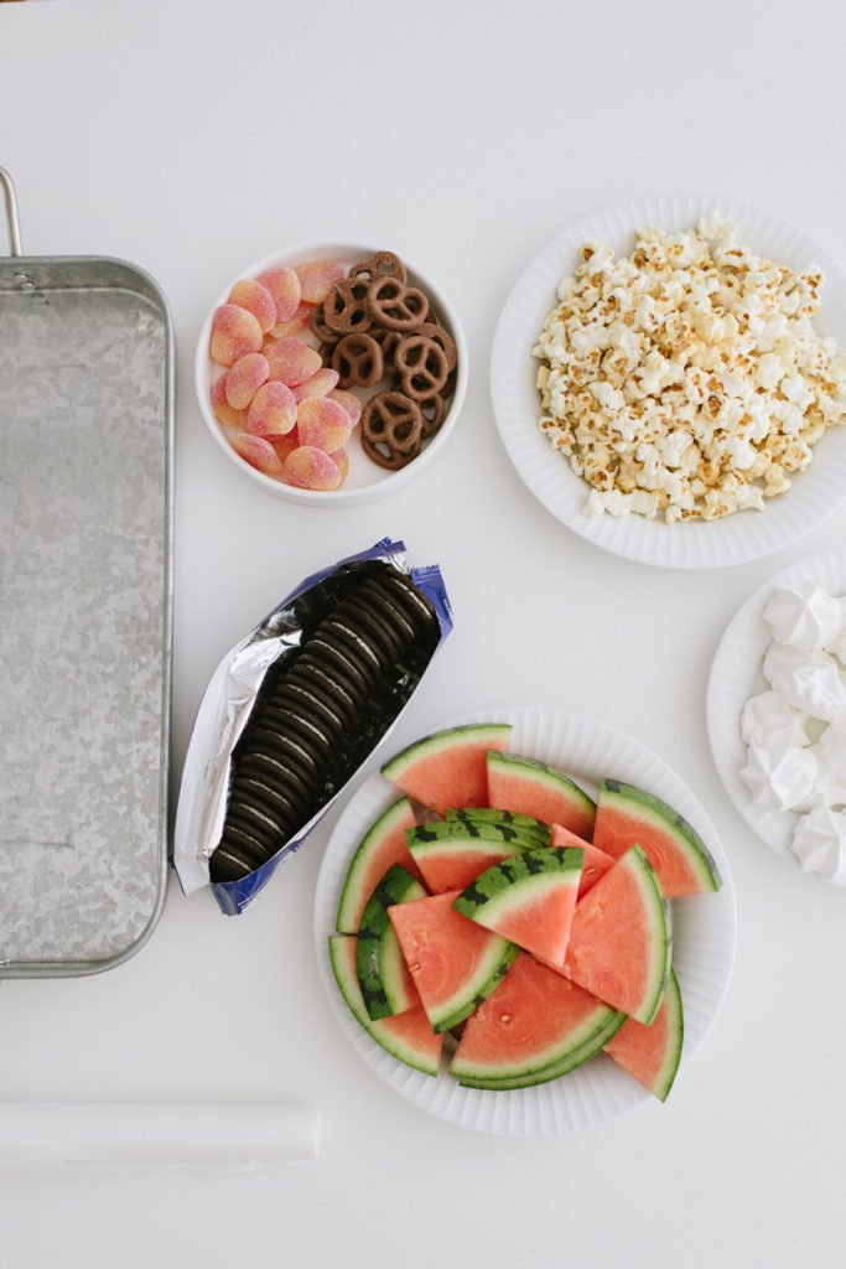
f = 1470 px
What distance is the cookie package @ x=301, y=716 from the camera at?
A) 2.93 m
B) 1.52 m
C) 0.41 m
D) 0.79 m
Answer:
D)
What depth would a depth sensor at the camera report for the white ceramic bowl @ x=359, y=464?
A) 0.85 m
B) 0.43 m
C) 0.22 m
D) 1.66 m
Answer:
A)
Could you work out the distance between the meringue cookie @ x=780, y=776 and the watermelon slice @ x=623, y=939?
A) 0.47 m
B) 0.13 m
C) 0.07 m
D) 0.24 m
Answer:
B)
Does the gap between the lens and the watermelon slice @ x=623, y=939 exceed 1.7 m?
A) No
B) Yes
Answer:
A)
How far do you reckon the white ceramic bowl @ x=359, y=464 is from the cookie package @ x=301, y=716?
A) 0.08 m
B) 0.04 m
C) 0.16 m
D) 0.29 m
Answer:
C)
